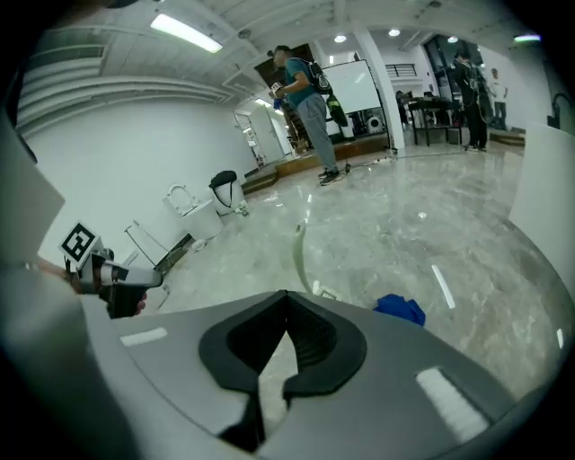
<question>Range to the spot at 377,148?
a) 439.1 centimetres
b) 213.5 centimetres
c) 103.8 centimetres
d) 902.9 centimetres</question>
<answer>b)</answer>
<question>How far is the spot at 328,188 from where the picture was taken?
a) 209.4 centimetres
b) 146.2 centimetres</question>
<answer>b)</answer>
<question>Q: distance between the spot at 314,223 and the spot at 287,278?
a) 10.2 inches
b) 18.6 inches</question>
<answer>b)</answer>
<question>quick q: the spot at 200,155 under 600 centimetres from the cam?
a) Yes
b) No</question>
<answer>a)</answer>
